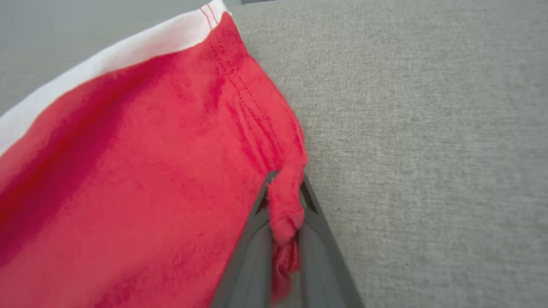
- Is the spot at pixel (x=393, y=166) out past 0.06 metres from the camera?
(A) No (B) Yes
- (B)
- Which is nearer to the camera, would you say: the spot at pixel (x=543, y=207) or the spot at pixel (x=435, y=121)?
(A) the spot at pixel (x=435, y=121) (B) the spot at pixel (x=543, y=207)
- (B)
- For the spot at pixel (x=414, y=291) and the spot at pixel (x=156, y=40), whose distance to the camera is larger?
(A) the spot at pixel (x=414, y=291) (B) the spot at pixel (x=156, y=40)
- (B)
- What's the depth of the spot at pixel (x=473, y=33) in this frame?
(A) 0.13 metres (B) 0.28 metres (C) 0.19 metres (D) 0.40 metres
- (A)
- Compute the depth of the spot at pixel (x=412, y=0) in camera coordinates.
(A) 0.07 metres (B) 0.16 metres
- (B)
